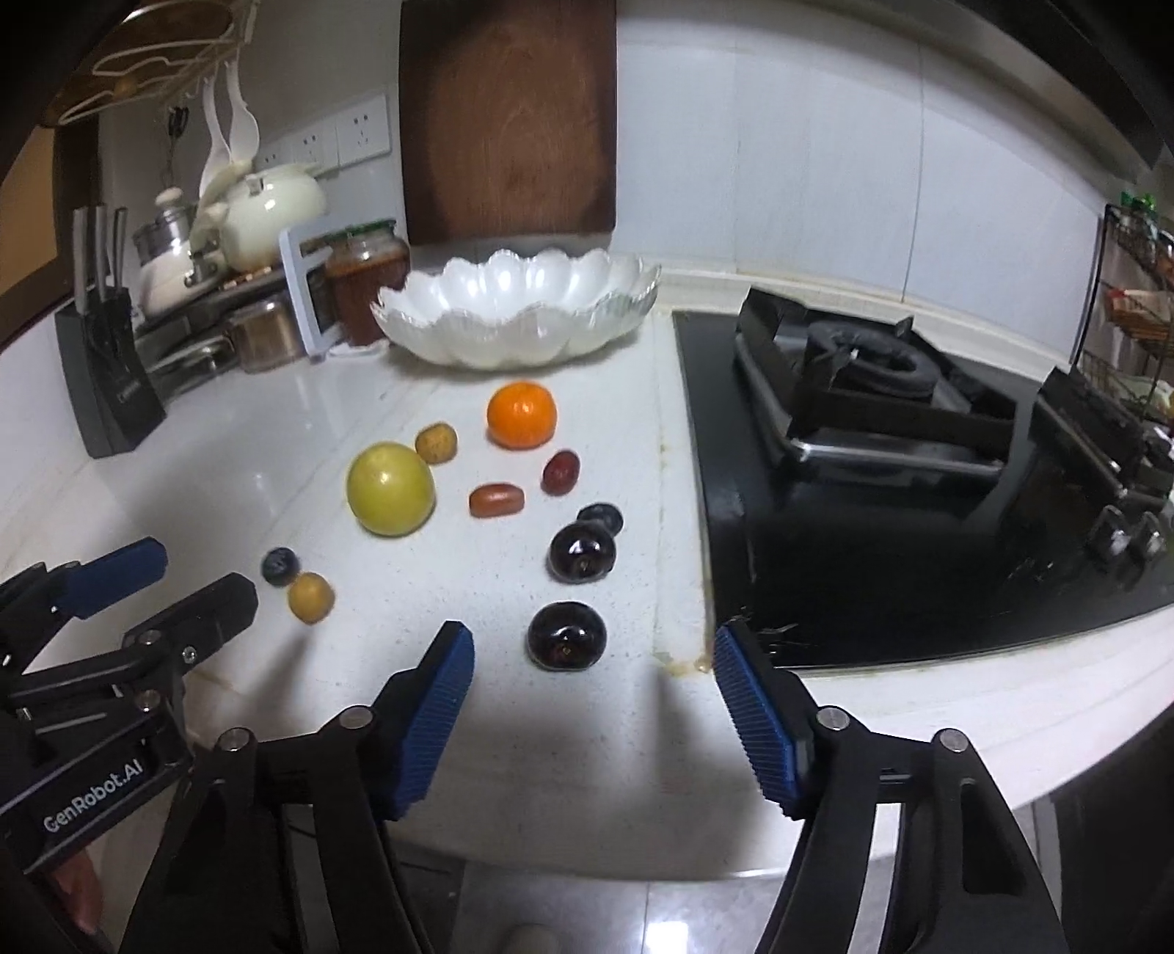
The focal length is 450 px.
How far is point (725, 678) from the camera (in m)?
0.10
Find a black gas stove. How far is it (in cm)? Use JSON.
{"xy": [899, 505], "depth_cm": 23.0}
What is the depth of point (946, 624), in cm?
16.4
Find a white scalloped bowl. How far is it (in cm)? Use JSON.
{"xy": [544, 310], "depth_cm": 29.9}
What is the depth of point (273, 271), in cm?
36.8
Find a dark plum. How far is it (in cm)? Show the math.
Location: (569, 634)
Edges: (527, 636), (606, 636)
Apparent size = 606 − 527 = 79 px
Real size ≈ 3.0 cm
Distance = focal length × real size / apparent size = 450 × 3.0 / 79 = 17.1 cm
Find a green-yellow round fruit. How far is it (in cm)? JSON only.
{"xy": [389, 481], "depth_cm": 20.7}
